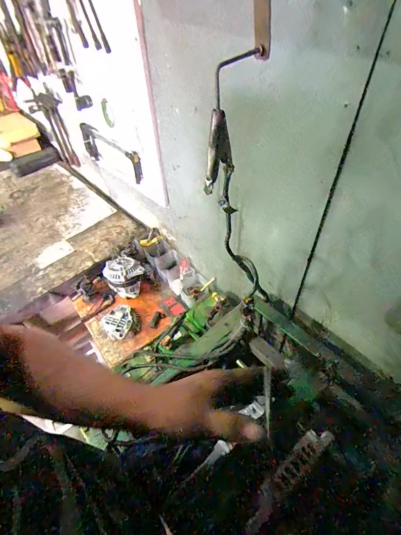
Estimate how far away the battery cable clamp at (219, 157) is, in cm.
41.3
